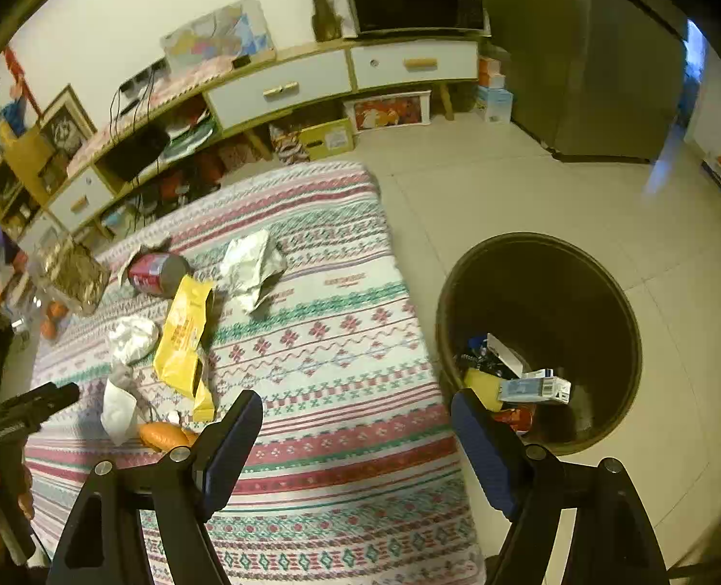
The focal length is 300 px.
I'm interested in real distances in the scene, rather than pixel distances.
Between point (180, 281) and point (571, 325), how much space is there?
52.9 centimetres

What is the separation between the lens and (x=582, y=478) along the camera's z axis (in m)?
0.054

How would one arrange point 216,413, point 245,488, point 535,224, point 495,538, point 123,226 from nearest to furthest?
point 245,488 < point 216,413 < point 495,538 < point 535,224 < point 123,226

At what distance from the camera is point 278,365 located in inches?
9.65

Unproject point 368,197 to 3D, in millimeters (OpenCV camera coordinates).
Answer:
(10, -118, 354)

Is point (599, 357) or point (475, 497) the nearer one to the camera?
point (599, 357)

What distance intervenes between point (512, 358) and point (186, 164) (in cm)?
118.4

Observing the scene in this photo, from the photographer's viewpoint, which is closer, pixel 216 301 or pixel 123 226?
pixel 216 301

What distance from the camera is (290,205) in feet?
1.164

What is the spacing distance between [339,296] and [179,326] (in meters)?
0.171

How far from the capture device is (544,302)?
37.9 centimetres

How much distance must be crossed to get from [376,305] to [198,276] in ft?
0.722

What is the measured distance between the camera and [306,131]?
0.878 m

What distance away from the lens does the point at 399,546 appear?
0.154 metres

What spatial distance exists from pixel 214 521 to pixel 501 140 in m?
1.270

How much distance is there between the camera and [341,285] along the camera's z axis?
0.930ft

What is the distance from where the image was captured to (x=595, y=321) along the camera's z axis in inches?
12.07

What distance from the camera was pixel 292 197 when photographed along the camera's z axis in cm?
36.3

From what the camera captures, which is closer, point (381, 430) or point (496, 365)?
point (381, 430)

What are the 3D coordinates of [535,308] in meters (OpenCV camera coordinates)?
(0.269, 0.020, 0.398)

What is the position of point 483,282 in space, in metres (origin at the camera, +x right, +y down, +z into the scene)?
(0.157, -0.014, 0.355)

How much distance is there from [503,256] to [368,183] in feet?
0.638

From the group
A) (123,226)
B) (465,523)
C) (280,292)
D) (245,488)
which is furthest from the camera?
(123,226)
